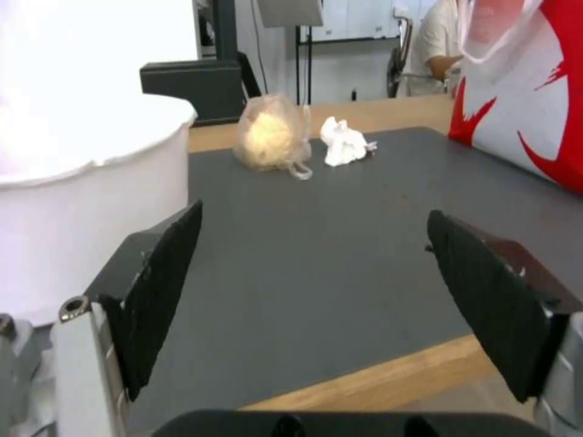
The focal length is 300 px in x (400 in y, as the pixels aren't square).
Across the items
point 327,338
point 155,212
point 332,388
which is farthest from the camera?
point 155,212

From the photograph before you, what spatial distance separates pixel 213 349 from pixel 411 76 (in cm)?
251.3

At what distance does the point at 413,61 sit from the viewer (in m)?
2.317

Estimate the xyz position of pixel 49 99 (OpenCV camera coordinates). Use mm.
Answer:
(-559, -210, 676)

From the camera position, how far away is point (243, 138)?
421mm

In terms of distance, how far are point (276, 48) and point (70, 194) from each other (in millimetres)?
3141

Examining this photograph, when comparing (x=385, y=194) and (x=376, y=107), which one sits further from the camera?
(x=376, y=107)

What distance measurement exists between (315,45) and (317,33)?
0.143 meters

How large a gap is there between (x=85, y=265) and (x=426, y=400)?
0.780 feet

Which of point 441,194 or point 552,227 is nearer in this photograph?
point 552,227

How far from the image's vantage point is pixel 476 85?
0.443 m

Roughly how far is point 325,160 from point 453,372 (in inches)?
11.27

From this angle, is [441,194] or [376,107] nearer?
[441,194]

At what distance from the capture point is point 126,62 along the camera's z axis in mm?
687

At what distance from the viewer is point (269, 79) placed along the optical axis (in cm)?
312.2

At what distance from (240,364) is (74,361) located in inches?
5.30

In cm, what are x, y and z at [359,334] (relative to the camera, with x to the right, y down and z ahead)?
(4.7, 5.9, 20.3)

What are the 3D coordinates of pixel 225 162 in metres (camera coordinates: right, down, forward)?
(-0.102, -0.067, 0.456)

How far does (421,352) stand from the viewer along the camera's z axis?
0.192m

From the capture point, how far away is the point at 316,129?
2.016 ft

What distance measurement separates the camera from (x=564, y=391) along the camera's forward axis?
7.0cm

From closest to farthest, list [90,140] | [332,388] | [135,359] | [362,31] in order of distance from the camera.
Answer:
1. [135,359]
2. [332,388]
3. [90,140]
4. [362,31]

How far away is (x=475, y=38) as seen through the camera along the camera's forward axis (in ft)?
1.244
